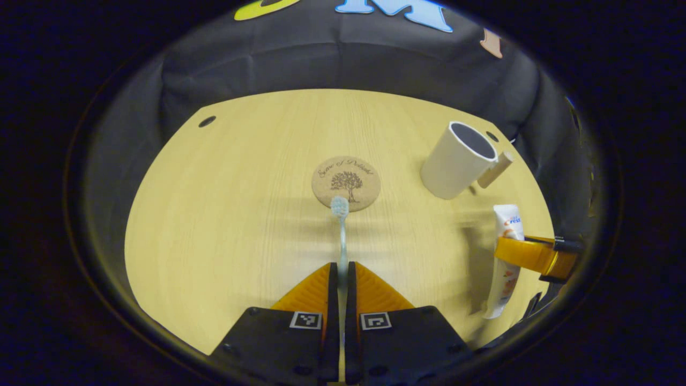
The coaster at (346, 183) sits 9 in from the camera.
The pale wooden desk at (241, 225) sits 7 in from the camera.
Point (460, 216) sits 8 in from the camera.
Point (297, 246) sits 7 in from the camera.
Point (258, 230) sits 7 in from the camera.
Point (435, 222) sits 8 in from the camera.
